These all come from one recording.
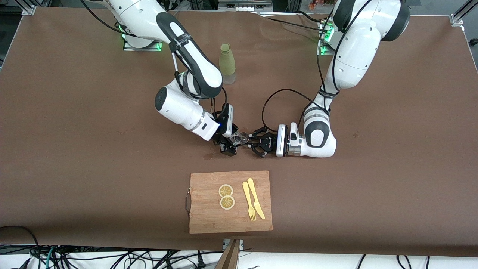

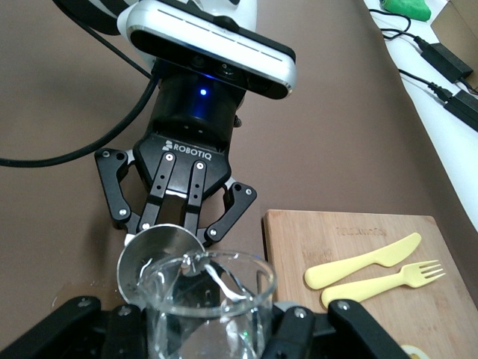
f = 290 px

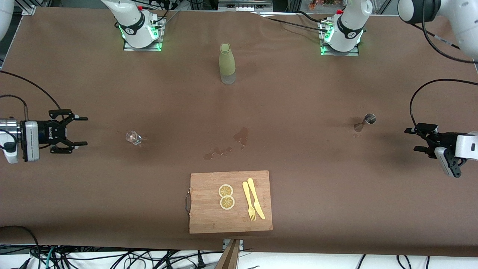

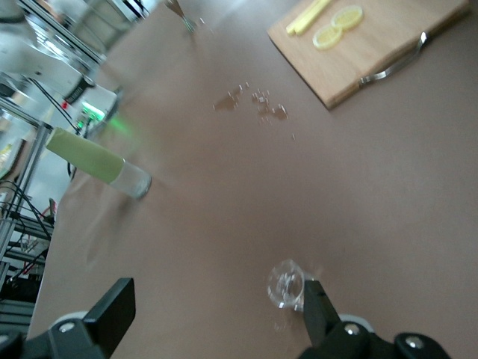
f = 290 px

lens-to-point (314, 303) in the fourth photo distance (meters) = 0.128
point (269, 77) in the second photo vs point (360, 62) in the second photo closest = point (269, 77) in the second photo
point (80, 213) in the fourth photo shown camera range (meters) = 0.884
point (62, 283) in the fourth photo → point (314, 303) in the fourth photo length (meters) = 0.831
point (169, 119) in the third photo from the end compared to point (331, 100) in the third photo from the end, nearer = point (169, 119) in the third photo from the end
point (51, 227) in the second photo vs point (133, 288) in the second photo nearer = point (133, 288) in the second photo
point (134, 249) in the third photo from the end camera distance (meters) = 0.190
